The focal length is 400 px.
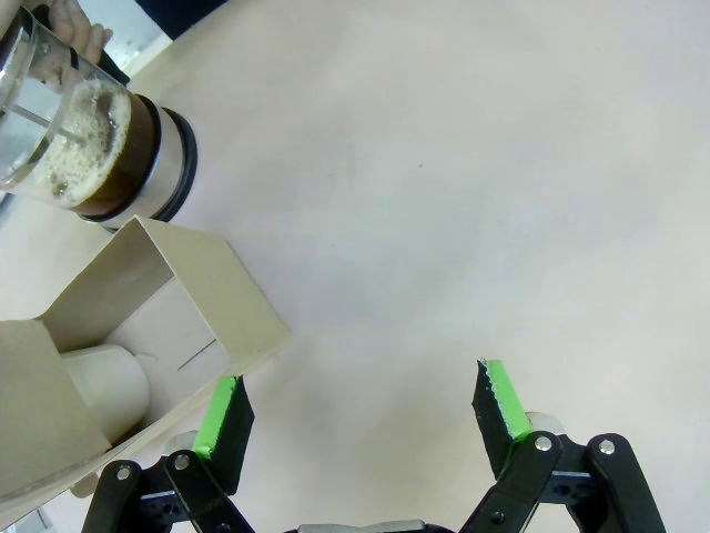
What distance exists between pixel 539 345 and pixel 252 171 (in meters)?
0.22

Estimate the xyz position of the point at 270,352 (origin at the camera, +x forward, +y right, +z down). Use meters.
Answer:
(0.225, -0.049, 0.046)

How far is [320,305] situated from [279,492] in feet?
0.43

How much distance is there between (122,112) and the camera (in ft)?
0.63

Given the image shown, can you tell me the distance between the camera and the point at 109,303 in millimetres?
221

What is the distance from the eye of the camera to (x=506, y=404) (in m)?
0.11

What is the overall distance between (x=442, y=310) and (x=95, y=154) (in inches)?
8.64

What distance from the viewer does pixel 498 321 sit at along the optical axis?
0.753 ft

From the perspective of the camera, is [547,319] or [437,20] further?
[437,20]

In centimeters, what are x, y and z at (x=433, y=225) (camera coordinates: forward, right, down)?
(23.9, 4.8, -2.8)

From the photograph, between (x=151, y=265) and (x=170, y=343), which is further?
(x=170, y=343)

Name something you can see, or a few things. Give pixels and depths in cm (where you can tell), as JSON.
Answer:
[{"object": "cardboard carrier", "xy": [210, 290], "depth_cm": 18.6}, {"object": "clear jar", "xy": [28, 101]}, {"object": "brown foamy drink", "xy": [103, 160], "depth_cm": 19.0}]

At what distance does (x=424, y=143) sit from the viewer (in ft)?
0.80

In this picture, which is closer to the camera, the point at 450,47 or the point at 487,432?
the point at 487,432

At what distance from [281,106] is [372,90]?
0.209ft

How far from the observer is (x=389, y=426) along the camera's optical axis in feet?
0.77

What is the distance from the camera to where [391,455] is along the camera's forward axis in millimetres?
233

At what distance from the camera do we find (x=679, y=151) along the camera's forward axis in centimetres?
21.4
